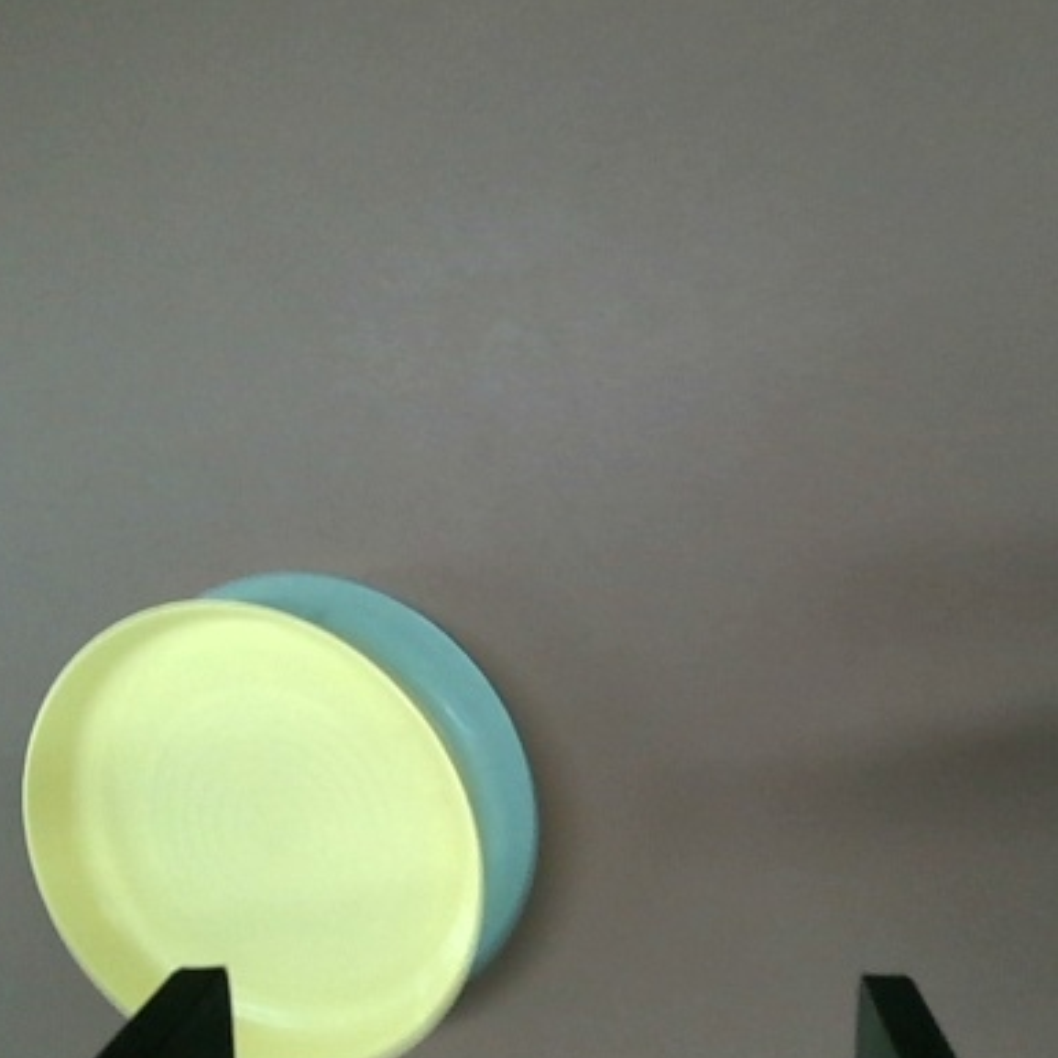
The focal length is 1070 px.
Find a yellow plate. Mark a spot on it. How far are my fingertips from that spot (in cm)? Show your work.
Where the fingertips would meet: pixel (558, 1001), depth ≈ 16.4 cm
Yellow plate: pixel (245, 803), depth ≈ 40.2 cm
Forward = object depth - fingertip depth = 40.2 - 16.4 = 23.8 cm
Right of the fingertips ≈ -13.4 cm
Down from the fingertips ≈ 1.2 cm
Total distance = √(forward² + right² + down²) = √(23.8² + (-13.4)² + 1.2²) = 27.3 cm
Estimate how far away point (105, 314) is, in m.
0.401
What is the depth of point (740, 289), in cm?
34.8
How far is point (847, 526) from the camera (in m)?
0.354
